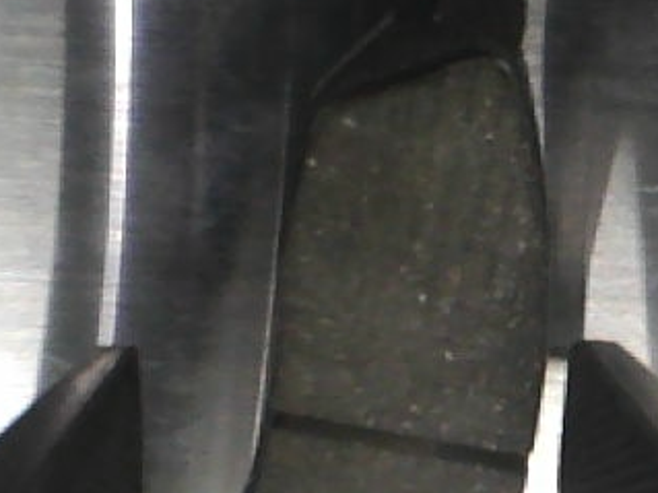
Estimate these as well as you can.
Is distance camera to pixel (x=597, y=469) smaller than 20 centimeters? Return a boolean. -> True
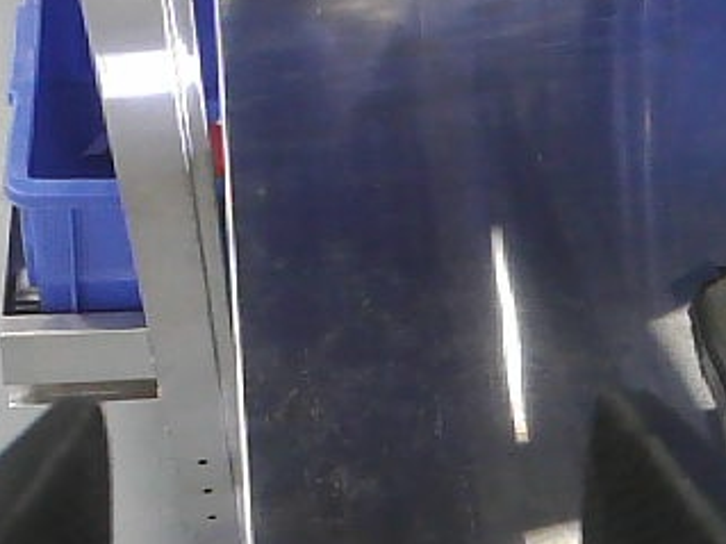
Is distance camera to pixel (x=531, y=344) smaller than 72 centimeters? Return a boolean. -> True
